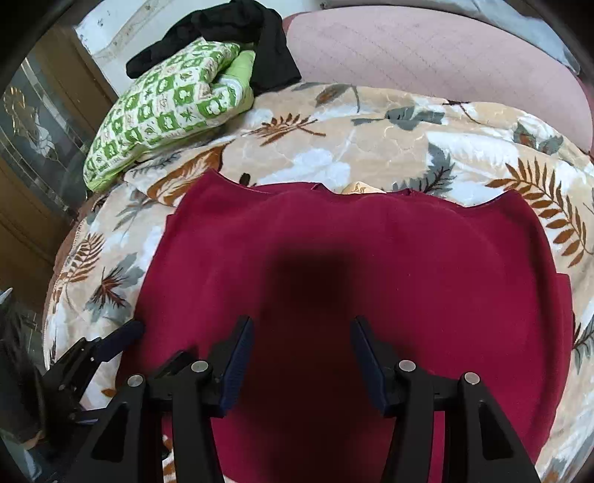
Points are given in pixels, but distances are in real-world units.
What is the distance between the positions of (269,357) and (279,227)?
0.310 ft

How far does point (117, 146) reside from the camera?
1.080 ft

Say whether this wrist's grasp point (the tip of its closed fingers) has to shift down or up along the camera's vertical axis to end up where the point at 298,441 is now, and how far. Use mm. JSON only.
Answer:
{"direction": "down", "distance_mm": 68}

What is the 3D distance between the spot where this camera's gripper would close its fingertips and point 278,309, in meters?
0.024

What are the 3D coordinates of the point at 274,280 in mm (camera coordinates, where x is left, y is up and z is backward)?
(16, -11, -156)

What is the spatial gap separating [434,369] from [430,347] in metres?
0.014

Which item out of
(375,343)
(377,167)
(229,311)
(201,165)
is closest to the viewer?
(375,343)

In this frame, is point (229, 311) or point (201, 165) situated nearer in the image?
point (229, 311)

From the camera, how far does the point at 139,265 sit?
0.254m

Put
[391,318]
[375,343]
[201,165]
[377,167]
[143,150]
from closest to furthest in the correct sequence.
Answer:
[375,343], [391,318], [377,167], [201,165], [143,150]

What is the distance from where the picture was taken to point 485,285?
122mm

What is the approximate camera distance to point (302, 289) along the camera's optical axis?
15.0cm

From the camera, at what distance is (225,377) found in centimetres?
7.2

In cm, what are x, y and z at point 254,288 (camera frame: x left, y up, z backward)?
(3.0, -1.7, -15.7)

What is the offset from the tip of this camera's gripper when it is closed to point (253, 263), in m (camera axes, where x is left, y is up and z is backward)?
(0.034, 0.037, -0.036)

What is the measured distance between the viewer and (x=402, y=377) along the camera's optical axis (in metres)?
0.068

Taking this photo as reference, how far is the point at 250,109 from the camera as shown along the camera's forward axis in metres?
0.359

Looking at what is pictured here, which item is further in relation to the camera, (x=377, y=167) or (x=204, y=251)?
(x=377, y=167)

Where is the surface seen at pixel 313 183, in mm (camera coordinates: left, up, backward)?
(-15, 81, -221)

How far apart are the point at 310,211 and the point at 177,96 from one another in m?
0.324

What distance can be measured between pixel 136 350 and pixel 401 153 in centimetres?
33.5

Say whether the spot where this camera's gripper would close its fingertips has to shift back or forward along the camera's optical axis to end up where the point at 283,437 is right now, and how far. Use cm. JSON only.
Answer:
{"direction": "back", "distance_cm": 2.1}

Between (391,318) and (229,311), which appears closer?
(391,318)

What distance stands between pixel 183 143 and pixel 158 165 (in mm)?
67

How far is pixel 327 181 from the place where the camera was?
23.4cm

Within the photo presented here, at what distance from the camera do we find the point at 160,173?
343mm

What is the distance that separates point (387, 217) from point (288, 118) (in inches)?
11.43
